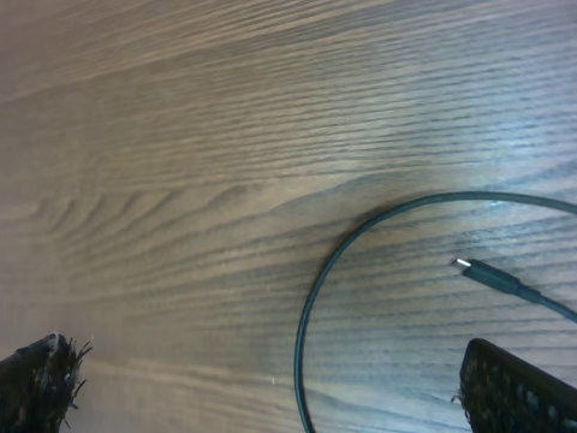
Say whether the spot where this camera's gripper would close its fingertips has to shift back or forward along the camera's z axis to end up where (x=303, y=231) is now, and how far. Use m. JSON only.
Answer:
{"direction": "forward", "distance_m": 0.138}

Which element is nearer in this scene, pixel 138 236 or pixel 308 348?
pixel 308 348

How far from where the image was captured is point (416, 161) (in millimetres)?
211

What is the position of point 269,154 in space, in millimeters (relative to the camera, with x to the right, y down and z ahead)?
(-12, -38, 239)

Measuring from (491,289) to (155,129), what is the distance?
0.746 ft

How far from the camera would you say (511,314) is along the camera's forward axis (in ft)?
0.65

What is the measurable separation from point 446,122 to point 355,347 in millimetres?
133

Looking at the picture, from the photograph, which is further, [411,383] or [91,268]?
[91,268]

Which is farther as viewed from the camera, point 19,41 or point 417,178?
point 19,41

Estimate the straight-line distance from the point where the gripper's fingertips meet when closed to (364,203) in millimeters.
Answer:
141

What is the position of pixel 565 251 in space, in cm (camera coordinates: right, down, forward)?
(13.2, 1.7, 19.0)

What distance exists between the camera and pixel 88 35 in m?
0.29

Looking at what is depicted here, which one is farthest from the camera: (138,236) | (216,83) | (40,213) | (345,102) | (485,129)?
(40,213)

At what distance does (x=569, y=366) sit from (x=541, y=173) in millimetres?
93

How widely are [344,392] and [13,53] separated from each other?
36.4cm

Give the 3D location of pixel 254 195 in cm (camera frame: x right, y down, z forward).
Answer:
(-2.2, -1.3, 24.3)

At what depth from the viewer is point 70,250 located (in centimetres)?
29.5

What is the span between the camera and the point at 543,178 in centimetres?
19.2

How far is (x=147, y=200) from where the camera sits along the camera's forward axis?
270 mm

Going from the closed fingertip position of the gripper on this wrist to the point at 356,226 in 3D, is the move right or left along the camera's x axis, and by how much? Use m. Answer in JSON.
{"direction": "right", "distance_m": 0.042}

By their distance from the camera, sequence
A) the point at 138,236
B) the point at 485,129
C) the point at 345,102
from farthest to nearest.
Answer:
the point at 138,236 > the point at 345,102 > the point at 485,129

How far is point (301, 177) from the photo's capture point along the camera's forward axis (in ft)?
0.76

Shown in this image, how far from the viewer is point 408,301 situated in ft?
0.70

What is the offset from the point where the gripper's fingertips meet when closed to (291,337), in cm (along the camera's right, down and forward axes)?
(0.5, 3.9, 14.2)

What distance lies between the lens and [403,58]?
0.21m

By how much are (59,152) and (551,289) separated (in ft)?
1.10

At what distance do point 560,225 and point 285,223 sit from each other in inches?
5.52
